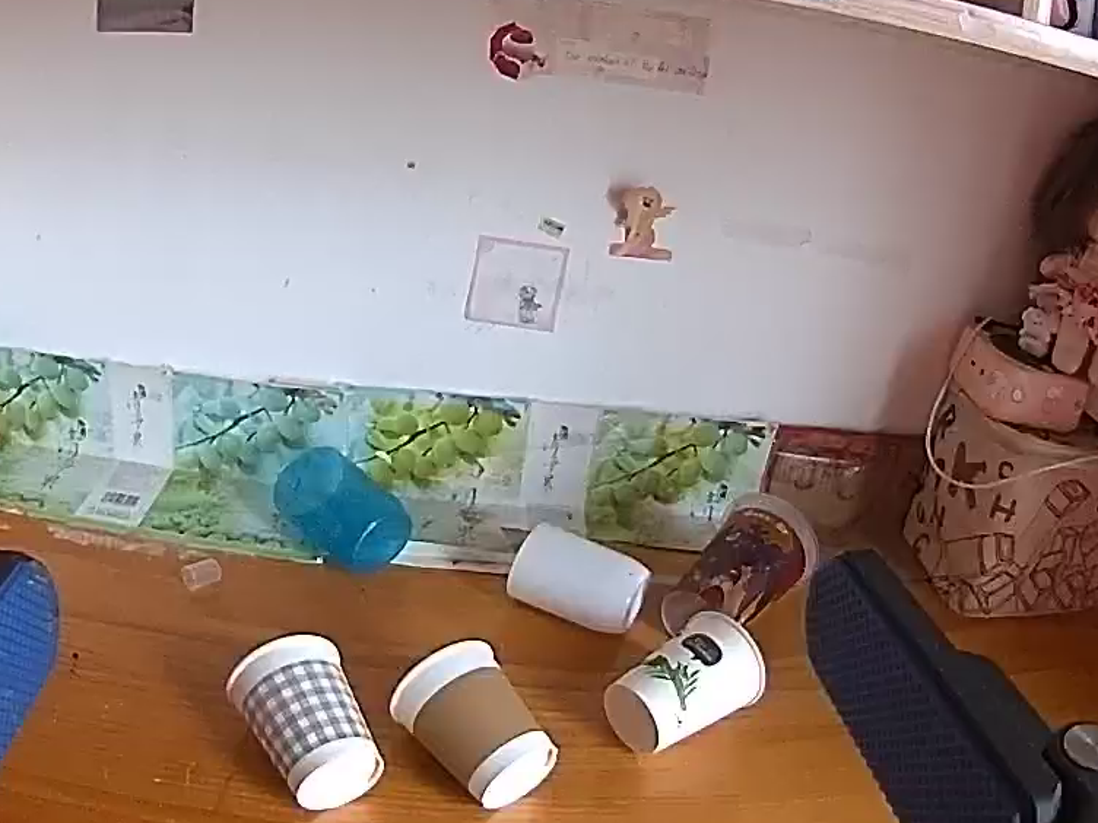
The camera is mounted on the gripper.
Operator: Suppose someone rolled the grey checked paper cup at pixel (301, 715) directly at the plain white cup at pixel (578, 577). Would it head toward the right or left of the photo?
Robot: Right.
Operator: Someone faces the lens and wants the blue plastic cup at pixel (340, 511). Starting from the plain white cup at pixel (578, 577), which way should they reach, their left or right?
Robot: Right.
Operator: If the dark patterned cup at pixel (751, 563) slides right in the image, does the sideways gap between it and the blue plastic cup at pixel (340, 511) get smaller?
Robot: No.
